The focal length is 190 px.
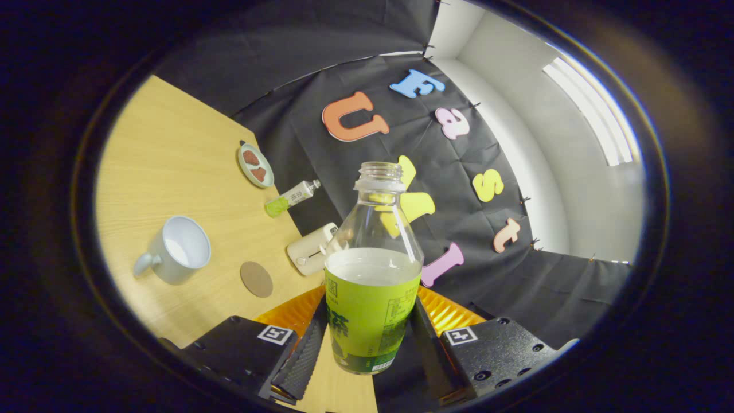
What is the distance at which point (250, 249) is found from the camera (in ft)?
1.290

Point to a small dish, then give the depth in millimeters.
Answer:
(256,165), 551 millimeters

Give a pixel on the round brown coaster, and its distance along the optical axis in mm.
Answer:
(257,279), 344 mm

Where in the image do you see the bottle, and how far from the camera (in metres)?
(373, 270), 0.087 metres

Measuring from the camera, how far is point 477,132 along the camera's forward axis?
0.965m

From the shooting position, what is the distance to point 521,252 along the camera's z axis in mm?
984

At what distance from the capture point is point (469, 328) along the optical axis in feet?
0.194

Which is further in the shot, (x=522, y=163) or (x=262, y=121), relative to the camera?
(x=522, y=163)

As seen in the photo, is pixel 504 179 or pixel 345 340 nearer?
pixel 345 340

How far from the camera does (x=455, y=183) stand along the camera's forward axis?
0.940 metres

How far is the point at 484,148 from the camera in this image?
97.2 cm

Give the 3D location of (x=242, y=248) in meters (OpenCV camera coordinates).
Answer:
(-0.317, 0.106, 0.359)

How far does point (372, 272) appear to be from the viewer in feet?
0.283

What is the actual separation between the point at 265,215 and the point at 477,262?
1141 mm

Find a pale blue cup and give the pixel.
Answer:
(178, 250)

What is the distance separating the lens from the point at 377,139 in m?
0.872

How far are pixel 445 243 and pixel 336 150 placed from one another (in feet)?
2.581

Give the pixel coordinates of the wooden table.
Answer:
(172,149)

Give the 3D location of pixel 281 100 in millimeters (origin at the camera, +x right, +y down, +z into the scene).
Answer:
(-487, -681, 728)

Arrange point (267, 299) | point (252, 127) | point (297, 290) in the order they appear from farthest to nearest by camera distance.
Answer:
point (252, 127)
point (297, 290)
point (267, 299)

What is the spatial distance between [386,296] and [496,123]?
58.40 inches

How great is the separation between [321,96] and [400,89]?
460 mm
